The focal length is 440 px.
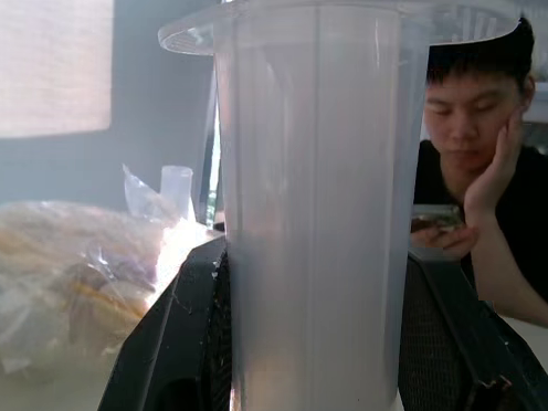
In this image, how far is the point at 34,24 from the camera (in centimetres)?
68.1

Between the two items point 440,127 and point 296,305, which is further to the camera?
point 440,127

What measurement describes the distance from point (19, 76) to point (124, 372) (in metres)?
0.772

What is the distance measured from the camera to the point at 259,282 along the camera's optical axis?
0.079m

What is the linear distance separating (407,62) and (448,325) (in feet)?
0.139

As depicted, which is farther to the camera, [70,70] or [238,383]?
[70,70]

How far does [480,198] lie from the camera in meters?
0.661

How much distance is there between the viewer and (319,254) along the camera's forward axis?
0.074 meters

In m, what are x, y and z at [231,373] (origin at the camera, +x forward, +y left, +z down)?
(0.086, 0.008, 0.033)

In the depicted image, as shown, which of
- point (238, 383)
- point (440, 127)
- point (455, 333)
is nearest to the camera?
point (455, 333)

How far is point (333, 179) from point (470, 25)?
0.035 metres

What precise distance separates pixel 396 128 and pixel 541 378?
0.043 metres

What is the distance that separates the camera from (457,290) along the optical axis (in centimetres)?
7.4

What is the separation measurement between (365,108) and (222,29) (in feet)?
0.092

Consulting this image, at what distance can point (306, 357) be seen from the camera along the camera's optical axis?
0.079 meters

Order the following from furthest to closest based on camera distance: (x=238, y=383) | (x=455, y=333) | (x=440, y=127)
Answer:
(x=440, y=127), (x=238, y=383), (x=455, y=333)

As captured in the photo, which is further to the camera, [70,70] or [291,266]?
[70,70]

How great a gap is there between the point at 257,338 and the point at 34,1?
0.771 m

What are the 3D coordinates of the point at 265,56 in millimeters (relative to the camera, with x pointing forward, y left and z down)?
(70, 1, -24)

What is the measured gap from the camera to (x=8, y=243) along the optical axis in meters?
0.458

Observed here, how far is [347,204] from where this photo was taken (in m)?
0.073

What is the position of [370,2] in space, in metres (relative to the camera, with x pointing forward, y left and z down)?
(0.066, -0.014, -0.030)

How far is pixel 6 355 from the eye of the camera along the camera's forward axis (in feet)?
1.163
